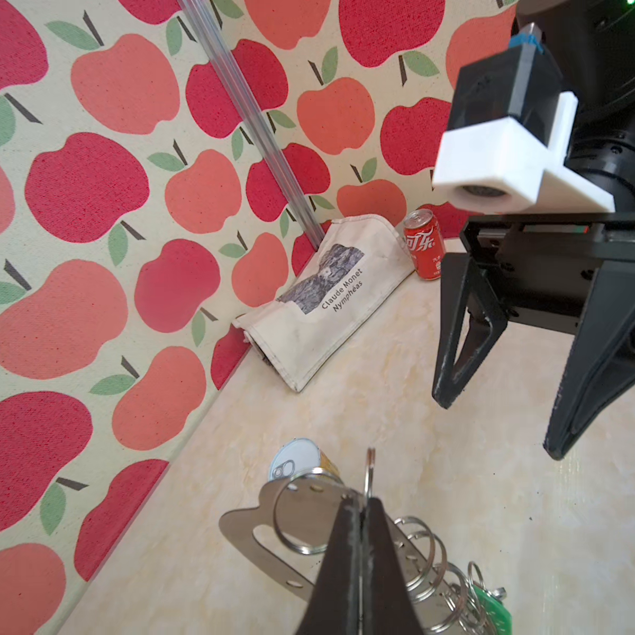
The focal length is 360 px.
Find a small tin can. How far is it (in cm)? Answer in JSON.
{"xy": [425, 245], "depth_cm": 63.1}
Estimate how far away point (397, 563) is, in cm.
7.0
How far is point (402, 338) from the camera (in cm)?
61.5
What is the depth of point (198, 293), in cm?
73.3
